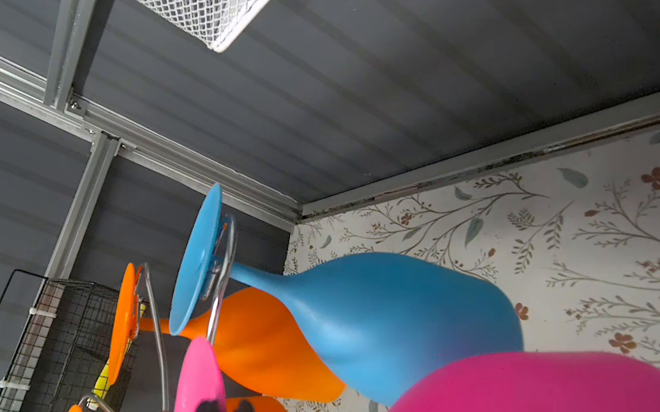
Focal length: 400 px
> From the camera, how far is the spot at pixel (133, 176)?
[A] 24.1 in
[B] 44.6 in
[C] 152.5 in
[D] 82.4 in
A
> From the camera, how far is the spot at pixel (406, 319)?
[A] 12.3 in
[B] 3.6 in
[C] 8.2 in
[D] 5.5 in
C
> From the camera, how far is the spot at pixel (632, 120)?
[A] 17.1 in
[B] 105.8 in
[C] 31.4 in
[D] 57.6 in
A
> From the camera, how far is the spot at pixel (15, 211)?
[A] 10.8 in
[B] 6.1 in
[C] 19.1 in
C
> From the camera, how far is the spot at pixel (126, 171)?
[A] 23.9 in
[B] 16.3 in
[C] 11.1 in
A
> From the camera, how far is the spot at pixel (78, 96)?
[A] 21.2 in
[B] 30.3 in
A
